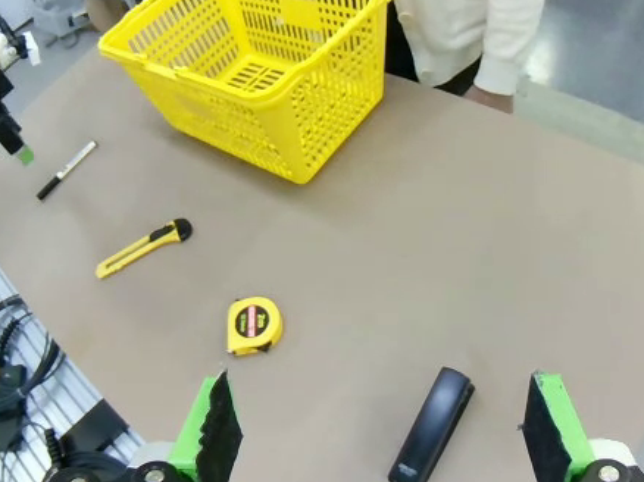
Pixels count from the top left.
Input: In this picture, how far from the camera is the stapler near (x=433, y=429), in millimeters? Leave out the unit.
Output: 432
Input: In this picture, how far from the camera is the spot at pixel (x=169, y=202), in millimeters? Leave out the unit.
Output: 722
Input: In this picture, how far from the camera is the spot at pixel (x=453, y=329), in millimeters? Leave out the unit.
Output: 527
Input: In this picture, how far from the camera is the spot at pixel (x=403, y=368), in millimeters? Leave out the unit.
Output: 517
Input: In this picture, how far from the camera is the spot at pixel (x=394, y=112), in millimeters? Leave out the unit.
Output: 714
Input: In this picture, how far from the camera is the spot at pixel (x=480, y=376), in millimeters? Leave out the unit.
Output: 493
